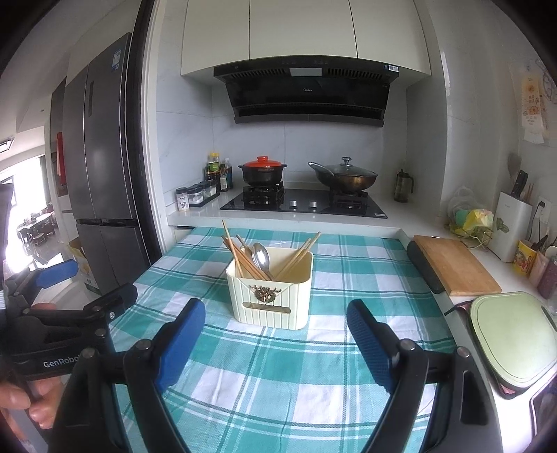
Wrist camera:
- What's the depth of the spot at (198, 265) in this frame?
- 650 millimetres
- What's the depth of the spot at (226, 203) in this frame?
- 1060 millimetres
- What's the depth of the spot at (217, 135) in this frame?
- 1275 millimetres
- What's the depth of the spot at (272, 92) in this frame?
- 958 millimetres
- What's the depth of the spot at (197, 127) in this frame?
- 1077 millimetres
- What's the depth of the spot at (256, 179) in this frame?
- 1035 millimetres
